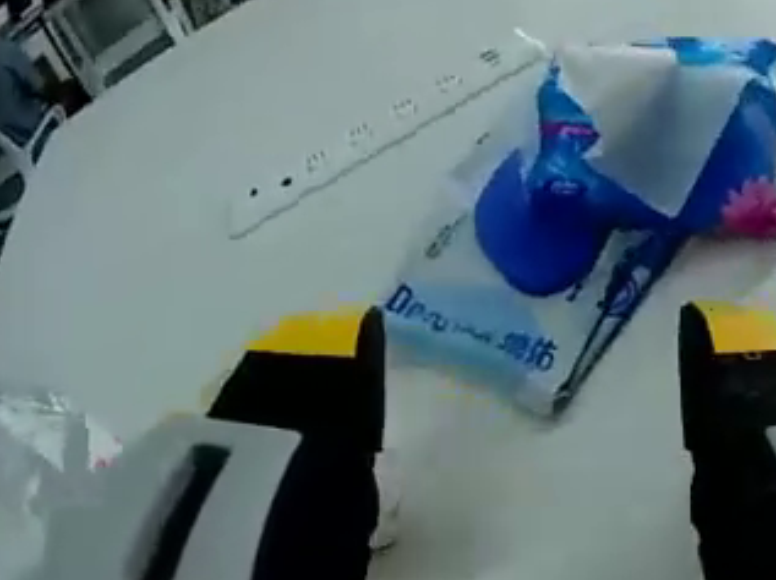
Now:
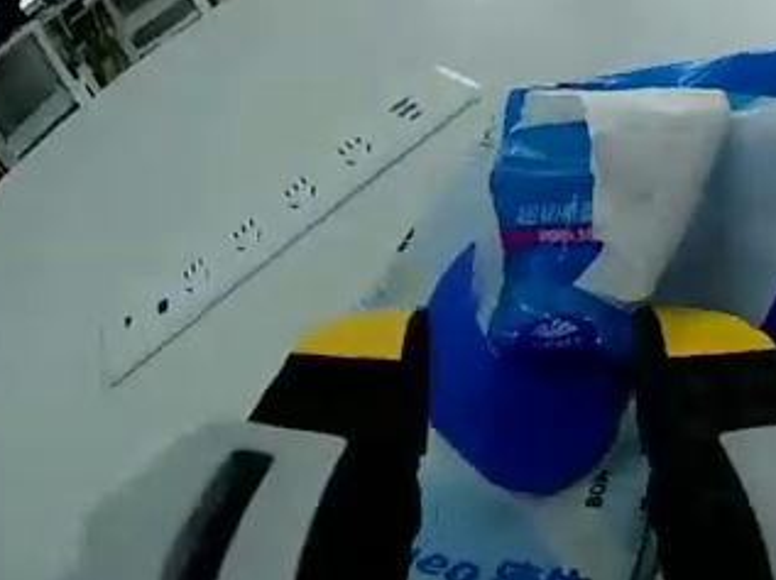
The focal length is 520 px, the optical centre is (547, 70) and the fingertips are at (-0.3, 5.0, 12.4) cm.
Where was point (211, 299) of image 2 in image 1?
[327, 179]
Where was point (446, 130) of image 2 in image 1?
[519, 75]
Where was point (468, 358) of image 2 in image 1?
[507, 208]
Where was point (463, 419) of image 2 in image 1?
[500, 245]
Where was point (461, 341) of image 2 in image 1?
[505, 198]
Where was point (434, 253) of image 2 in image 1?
[498, 150]
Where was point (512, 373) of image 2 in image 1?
[534, 216]
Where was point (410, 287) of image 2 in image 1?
[478, 170]
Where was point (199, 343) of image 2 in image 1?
[316, 211]
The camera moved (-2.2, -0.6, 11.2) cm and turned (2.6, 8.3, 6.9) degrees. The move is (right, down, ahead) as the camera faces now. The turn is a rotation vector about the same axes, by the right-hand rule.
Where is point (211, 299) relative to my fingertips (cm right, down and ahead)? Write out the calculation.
In image 1: (327, 179)
Lens distortion: too large to triangulate
Estimated depth ≈ 22.2 cm
Right of the camera ≈ -18.6 cm
Down from the camera ≈ 12.7 cm
From the fingertips = (right, down, depth) − fingertips = (-18.6, 12.7, 22.2) − (-0.3, 5.0, 12.4) = (-18.3, 7.7, 9.8) cm
Would closing now pinch that exact spot? no
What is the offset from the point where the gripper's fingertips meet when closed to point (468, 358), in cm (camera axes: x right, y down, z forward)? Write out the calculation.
In image 1: (507, 208)
Lens distortion: too large to triangulate
Estimated depth ≈ 15.3 cm
Right of the camera ≈ -2.6 cm
Down from the camera ≈ 9.6 cm
From the fingertips = (right, down, depth) − fingertips = (-2.6, 9.6, 15.3) − (-0.3, 5.0, 12.4) = (-2.3, 4.6, 2.9) cm
Would closing now pinch that exact spot? no
